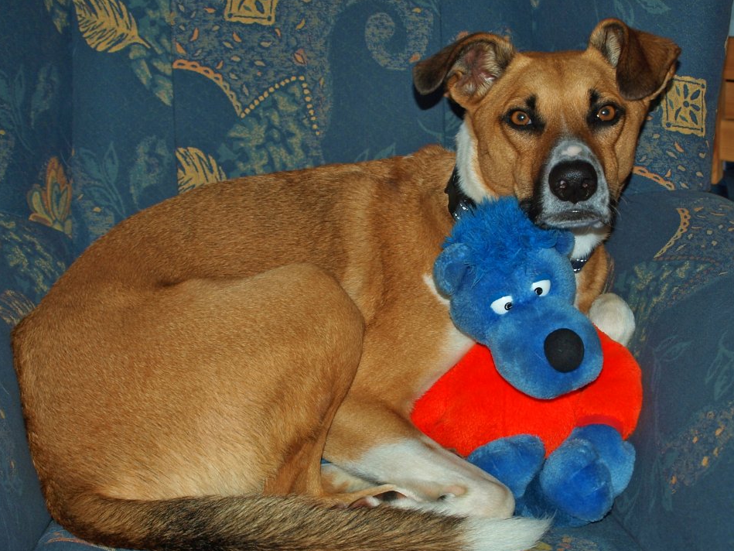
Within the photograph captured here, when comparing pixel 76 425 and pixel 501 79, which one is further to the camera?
pixel 501 79

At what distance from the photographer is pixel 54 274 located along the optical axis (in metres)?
2.87

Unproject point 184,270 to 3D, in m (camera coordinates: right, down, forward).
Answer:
(-0.63, -0.02, 2.68)

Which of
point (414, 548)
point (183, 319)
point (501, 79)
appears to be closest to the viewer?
point (414, 548)

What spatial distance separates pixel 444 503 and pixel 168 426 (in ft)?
2.71

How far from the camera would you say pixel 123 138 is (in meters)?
3.09

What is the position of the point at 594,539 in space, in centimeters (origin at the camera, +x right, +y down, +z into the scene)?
(63, 73, 213)

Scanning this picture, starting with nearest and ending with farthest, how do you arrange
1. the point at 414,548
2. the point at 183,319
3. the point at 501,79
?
the point at 414,548 → the point at 183,319 → the point at 501,79

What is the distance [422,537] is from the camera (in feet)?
6.46

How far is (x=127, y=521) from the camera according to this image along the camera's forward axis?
2.02 metres

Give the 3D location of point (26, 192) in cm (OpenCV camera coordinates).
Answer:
(-128, -31, 291)

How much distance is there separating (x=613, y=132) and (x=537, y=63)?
0.37m

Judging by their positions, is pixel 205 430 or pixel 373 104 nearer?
pixel 205 430

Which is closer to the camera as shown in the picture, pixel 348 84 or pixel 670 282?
pixel 670 282

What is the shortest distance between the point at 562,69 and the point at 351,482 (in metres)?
1.60

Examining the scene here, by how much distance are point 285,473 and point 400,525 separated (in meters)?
0.44

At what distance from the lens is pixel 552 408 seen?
2349mm

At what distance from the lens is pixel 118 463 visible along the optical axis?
215 cm

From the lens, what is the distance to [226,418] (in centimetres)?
221

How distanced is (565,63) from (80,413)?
6.43 feet

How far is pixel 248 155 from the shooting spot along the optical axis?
3.14 metres

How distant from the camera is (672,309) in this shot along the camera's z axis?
2401mm

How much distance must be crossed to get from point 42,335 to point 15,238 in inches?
21.9
